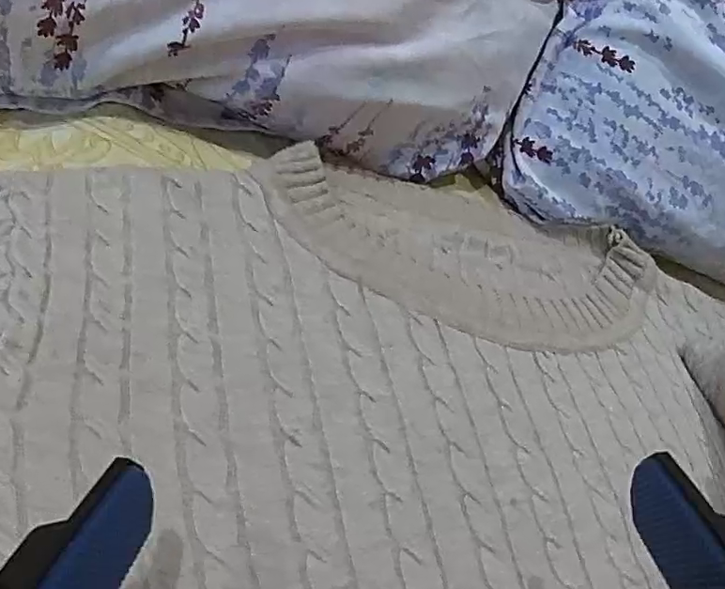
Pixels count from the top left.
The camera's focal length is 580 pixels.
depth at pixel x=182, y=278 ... 0.191 meters
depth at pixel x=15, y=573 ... 0.067 meters
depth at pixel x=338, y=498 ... 0.162 meters
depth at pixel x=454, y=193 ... 0.298 meters
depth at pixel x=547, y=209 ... 0.296 meters
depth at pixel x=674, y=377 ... 0.261 meters
